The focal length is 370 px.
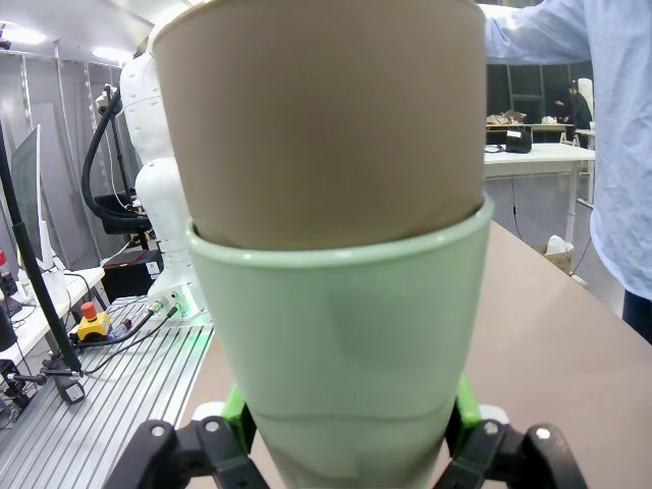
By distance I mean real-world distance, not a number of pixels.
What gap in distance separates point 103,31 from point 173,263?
156.90 inches

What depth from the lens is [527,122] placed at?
5.88 m

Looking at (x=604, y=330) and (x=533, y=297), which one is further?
(x=533, y=297)

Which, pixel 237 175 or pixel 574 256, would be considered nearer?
pixel 237 175

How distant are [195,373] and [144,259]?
176.1cm

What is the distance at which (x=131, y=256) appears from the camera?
2.28 metres

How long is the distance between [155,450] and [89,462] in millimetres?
601

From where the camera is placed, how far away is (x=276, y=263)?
6.3cm

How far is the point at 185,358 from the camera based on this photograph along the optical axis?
0.72 m

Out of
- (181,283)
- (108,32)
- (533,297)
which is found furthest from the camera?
(108,32)

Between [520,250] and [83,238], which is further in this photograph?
[83,238]

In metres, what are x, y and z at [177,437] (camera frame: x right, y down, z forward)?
(-0.042, 0.051, 0.088)

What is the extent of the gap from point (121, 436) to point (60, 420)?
0.578 ft

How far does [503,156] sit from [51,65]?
4.78 metres

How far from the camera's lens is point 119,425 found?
539 mm

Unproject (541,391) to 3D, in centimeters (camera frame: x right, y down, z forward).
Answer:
(23.4, 14.6, 33.0)

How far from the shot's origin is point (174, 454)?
83 millimetres

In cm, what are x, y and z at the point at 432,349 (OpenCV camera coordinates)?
(2.3, 2.0, 7.6)

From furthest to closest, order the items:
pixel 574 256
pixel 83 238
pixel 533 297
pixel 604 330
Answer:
pixel 83 238 → pixel 574 256 → pixel 533 297 → pixel 604 330

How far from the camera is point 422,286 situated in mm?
66

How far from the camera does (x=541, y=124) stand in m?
5.53

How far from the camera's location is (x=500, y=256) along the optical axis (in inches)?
25.60

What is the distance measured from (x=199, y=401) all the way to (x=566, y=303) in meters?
0.53
